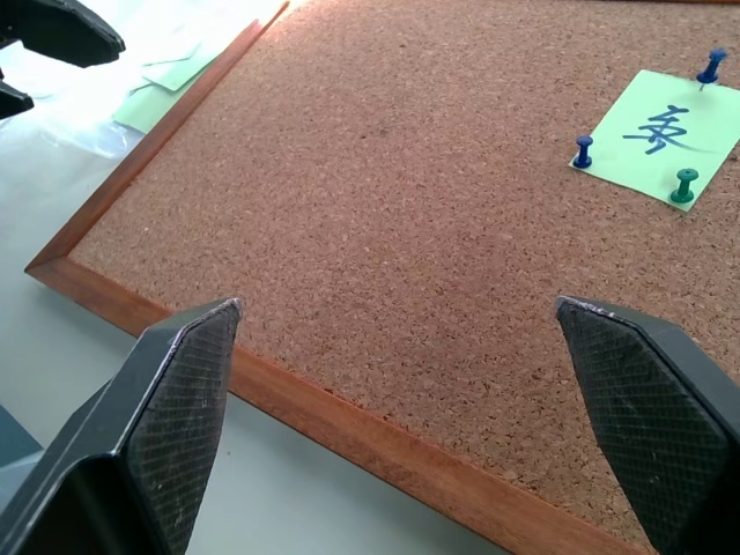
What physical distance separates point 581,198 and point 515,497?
12.3 cm

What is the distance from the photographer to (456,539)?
14.8cm

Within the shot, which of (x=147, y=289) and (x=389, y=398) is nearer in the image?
(x=389, y=398)

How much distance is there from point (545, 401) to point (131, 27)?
0.45 meters

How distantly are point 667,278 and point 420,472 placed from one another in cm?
11.5

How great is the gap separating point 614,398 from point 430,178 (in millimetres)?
156

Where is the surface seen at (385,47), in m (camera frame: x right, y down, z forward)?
(0.013, -0.145, 0.283)

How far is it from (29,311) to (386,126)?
0.23 m

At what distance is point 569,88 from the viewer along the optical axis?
0.23 metres

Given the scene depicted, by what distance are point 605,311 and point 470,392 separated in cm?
8.7

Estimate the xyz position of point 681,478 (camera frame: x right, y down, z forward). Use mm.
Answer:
(45, 28, 64)

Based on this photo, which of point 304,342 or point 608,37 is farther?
point 608,37

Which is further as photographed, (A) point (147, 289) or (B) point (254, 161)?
(B) point (254, 161)

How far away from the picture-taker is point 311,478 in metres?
0.17

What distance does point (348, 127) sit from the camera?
0.25 metres

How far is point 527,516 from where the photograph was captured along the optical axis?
13.8 centimetres

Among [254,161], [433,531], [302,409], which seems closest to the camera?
[433,531]

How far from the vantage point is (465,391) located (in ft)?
0.54

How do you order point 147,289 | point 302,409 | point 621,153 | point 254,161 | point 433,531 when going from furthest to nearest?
point 254,161, point 147,289, point 621,153, point 302,409, point 433,531

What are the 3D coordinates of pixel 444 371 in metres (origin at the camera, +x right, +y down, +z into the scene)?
(0.030, 0.035, 0.170)

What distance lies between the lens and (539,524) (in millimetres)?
136

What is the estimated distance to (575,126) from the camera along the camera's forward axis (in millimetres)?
212

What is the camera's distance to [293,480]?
17.0 cm
